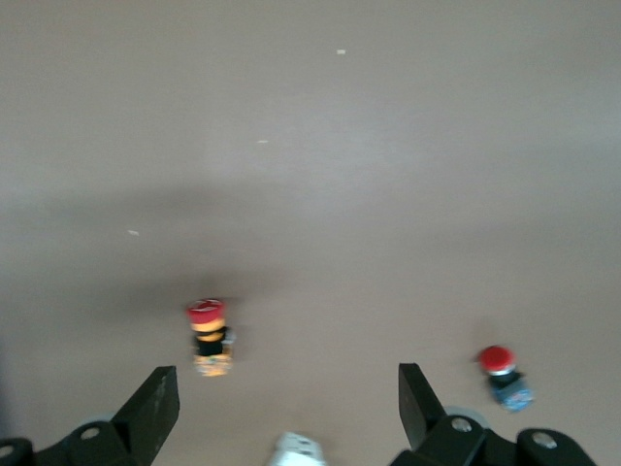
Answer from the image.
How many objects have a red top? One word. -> Two
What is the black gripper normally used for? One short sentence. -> It is used to grasp and move objects.
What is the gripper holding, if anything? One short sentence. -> The gripper isn't holding anything.
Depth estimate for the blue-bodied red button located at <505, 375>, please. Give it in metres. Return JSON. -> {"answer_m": 0.458}
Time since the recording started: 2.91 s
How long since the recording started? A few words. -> 2.91 seconds
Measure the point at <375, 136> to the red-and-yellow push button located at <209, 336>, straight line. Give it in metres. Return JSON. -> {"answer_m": 0.284}
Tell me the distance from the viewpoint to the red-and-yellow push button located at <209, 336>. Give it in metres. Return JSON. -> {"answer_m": 0.399}
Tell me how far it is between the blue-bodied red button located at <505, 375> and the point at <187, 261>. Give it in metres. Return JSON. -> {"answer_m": 0.403}
